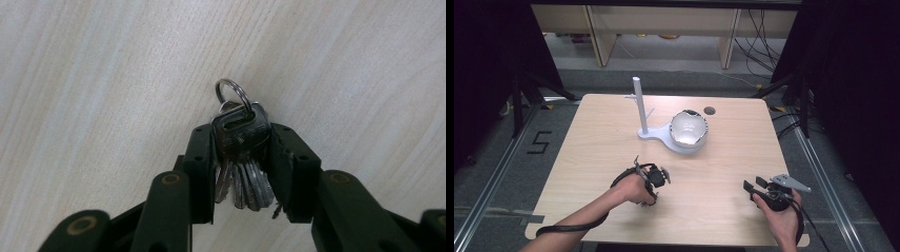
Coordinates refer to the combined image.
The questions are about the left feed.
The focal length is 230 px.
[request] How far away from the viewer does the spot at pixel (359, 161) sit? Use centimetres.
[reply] About 11 cm.
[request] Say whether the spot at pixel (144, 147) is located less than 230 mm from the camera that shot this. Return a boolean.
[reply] True
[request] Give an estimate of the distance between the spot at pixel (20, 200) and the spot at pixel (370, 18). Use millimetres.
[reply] About 190 mm.
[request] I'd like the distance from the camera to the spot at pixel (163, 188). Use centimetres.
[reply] About 6 cm.
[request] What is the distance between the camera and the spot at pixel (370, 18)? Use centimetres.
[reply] About 10 cm.
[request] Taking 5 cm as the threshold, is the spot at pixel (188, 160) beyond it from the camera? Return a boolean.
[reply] True
